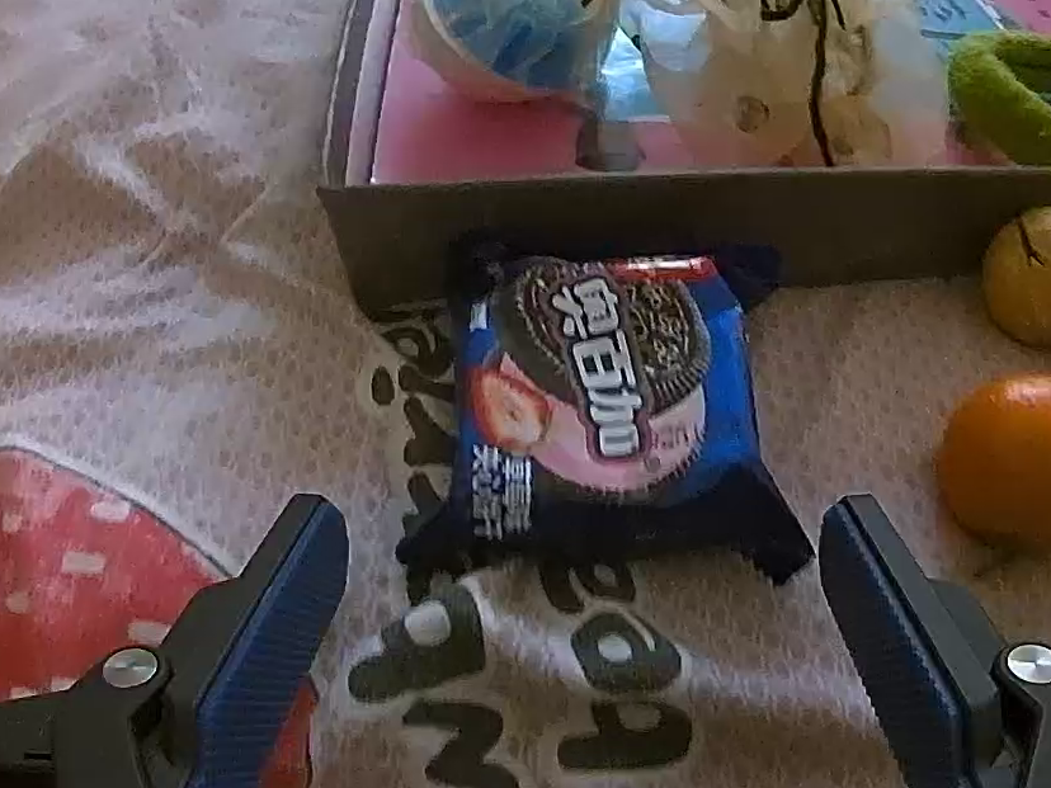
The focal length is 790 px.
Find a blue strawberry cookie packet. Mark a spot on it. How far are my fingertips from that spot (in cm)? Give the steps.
Where the fingertips would meet: at (590, 504), depth ≈ 13.1 cm
Blue strawberry cookie packet: at (606, 428), depth ≈ 12.9 cm
Ahead = object depth − fingertip depth = 12.9 − 13.1 = -0.2 cm
Right of the fingertips ≈ 0.3 cm
Down from the fingertips ≈ -1.3 cm
Total distance = √(ahead² + right² + down²) = √((-0.2)² + 0.3² + (-1.3)²) = 1.3 cm
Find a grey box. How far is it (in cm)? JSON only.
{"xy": [832, 222], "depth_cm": 16.5}
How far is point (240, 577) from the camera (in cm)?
8.9
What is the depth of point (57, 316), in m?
0.158
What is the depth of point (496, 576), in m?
0.122
